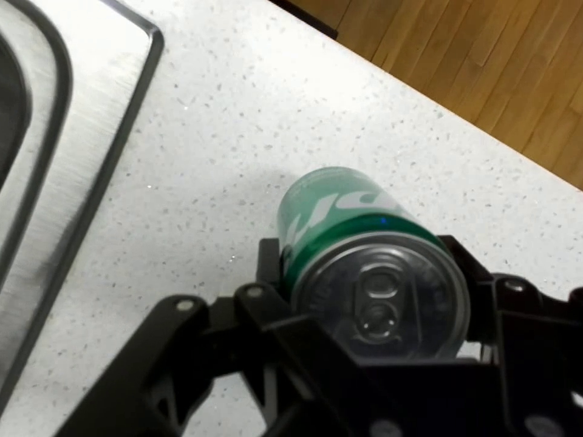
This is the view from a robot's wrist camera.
Question: What distance separates the spot at [576, 87] from the camera? Report lengths in mm.
Answer: 1292mm

Question: The spot at [87, 357] — depth? Report lengths in mm.
Answer: 277mm

Question: the depth at the spot at [505, 81]? Report lengths in mm.
Answer: 1239mm

Question: Along the optical axis, what's the offset from the spot at [520, 279] to the spot at [102, 47]? Report lengths in mm.
Answer: 110mm

Question: how far is the spot at [520, 279] from the spot at [87, 357] in real life
Report lengths in mm.
Answer: 254mm

Question: What's the depth of the spot at [354, 227] in this frame? Report lengths in mm.
Answer: 141mm

Question: Report the depth value at the spot at [287, 215]. Report lengths in mm.
Answer: 186mm

